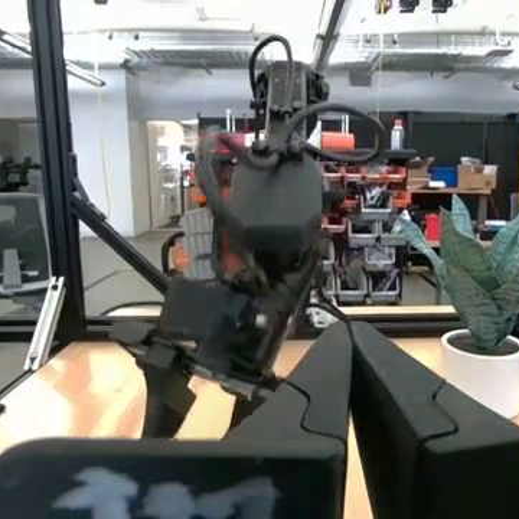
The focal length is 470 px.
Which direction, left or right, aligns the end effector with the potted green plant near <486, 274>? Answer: Right
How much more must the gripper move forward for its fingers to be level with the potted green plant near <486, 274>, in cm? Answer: 34.8 cm
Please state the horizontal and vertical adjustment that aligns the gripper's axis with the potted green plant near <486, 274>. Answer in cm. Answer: 18.1 cm to the right and 12.6 cm down
